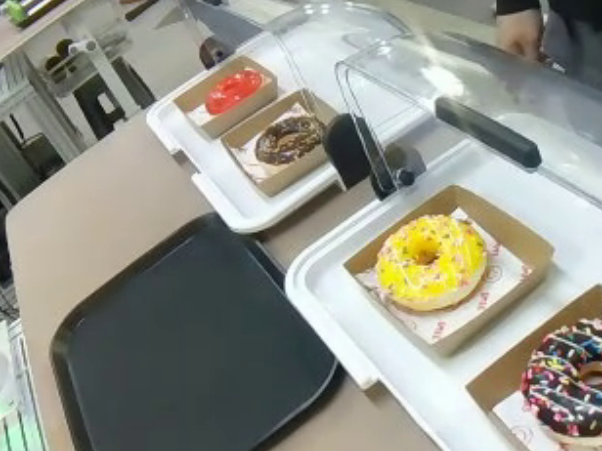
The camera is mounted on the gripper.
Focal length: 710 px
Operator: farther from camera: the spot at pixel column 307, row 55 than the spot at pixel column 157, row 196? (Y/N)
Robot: N
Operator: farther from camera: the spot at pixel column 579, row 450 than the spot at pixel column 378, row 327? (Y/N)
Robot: N
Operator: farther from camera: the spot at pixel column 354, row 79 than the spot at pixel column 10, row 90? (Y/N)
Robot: N
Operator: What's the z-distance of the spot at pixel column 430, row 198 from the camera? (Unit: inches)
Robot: approx. 24.9 inches
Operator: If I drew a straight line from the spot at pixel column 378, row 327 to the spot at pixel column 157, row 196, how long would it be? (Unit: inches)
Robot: approx. 17.6 inches
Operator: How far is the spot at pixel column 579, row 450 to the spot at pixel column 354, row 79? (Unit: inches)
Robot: approx. 15.1 inches
